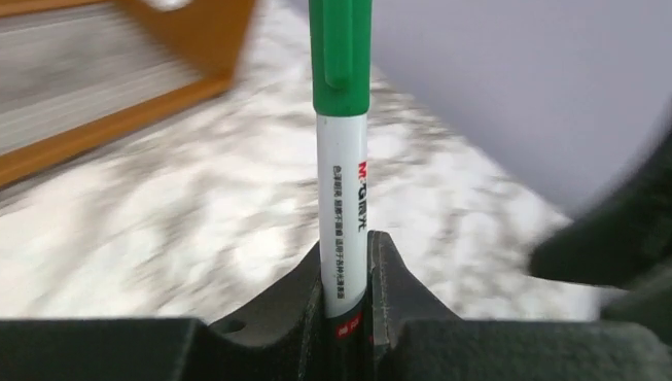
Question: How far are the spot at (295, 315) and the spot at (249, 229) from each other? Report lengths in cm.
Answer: Close to 32.6 centimeters.

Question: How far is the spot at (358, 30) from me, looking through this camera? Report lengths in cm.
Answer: Approximately 7.5 centimeters.

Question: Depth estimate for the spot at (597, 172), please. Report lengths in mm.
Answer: Depth: 614 millimeters.

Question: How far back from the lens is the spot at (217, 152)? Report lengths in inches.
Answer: Roughly 17.4 inches.

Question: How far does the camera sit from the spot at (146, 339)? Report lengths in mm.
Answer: Roughly 34 millimeters from the viewpoint.

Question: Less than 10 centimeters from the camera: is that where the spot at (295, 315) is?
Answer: Yep

